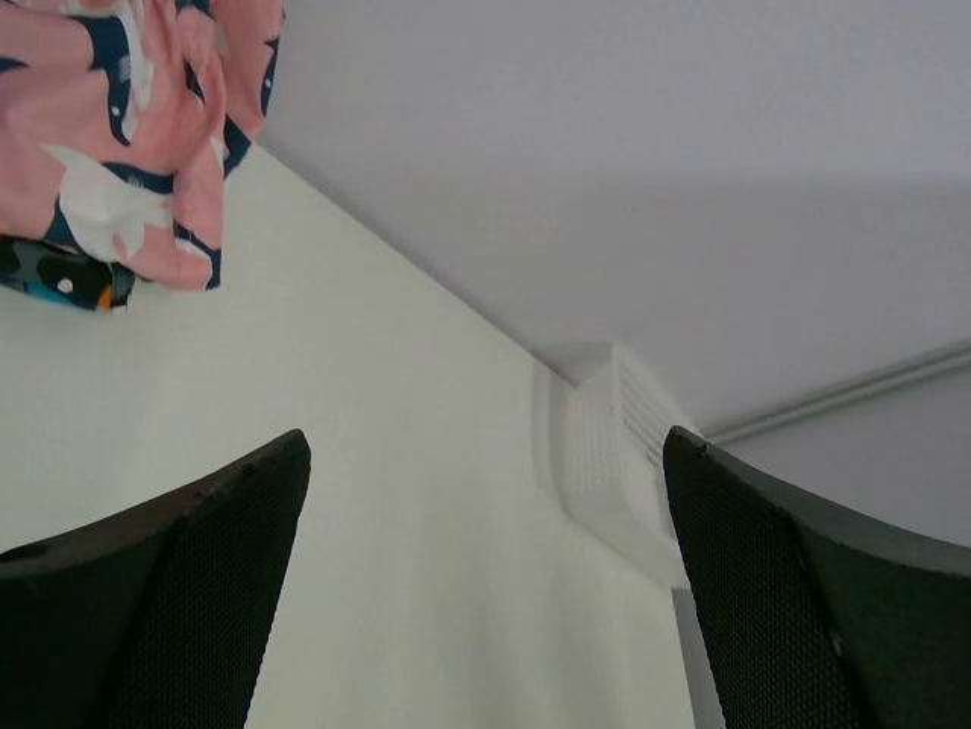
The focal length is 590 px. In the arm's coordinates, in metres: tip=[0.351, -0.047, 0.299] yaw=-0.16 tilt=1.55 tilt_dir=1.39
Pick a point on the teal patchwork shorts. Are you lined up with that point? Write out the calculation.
Teal patchwork shorts: at (61, 280)
Where the gripper would land, going straight down: (52, 635)
Offset right in the image: about -0.078 m
Offset up in the image: about 0.174 m
Image right, in the arm's axes = (cos(yaw), sin(yaw)) = (cos(-0.16), sin(-0.16)) = (0.987, -0.159)
Image up, in the arm's axes = (-sin(yaw), cos(yaw)) = (0.159, 0.987)
Move = offset right * image right + offset up * image up = -0.078 * (0.987, -0.159) + 0.174 * (0.159, 0.987) = (-0.049, 0.184) m
Goal = tip + move = (0.351, -0.047) + (-0.049, 0.184) = (0.302, 0.137) m
Distance to move = sqrt((-0.049)^2 + 0.184^2) = 0.190 m
Lined up (within 0.02 m)? 0.190 >= 0.02, so no
